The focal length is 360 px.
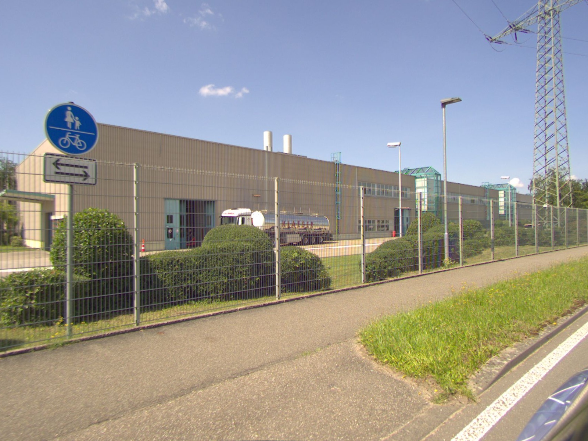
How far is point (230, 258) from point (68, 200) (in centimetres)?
2436

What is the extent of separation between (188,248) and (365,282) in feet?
21.2

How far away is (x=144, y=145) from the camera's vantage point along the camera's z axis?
31085 millimetres

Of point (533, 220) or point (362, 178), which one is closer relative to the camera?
point (533, 220)

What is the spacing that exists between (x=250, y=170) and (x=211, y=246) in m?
31.7

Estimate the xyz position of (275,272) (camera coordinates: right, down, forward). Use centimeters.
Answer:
(-50, 131, 965)

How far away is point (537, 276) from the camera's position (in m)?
8.34

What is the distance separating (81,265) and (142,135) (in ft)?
89.3

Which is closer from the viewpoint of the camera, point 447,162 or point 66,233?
point 66,233

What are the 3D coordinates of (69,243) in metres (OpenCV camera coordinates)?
(-4.23, 0.41, 6.58)

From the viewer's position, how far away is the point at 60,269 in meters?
6.84

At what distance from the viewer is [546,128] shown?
48.8m

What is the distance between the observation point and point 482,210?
1265 cm

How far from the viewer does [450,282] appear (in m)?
8.39

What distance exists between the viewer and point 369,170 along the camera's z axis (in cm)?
5577

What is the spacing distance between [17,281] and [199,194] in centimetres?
2978

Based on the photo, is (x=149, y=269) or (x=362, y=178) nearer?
(x=149, y=269)

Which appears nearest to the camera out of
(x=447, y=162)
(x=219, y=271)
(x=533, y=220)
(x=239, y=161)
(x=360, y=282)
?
(x=219, y=271)

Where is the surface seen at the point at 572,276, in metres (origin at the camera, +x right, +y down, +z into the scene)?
(6.18, 1.21, 8.65)

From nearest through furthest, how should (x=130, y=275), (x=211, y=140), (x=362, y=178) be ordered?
(x=130, y=275)
(x=211, y=140)
(x=362, y=178)

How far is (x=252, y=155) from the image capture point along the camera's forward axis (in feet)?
130

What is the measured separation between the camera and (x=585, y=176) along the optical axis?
5948 cm

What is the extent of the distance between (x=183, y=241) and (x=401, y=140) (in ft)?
76.3
